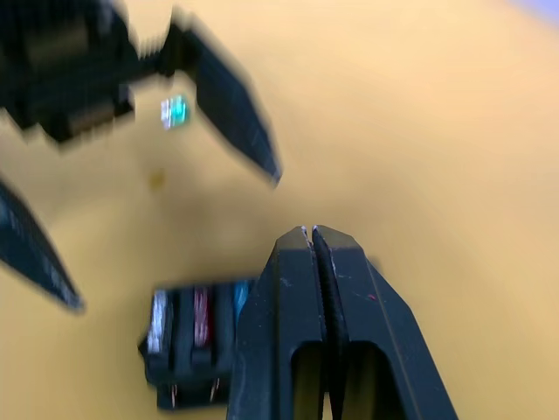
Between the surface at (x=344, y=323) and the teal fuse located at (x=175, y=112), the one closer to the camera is the surface at (x=344, y=323).
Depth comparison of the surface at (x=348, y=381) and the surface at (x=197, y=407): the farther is the surface at (x=197, y=407).
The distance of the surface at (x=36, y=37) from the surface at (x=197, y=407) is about 6 inches.
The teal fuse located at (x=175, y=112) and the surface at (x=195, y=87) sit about 3 inches from each other.
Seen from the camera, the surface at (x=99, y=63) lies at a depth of 5 inches.
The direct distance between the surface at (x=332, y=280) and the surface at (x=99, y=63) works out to 5 inches.
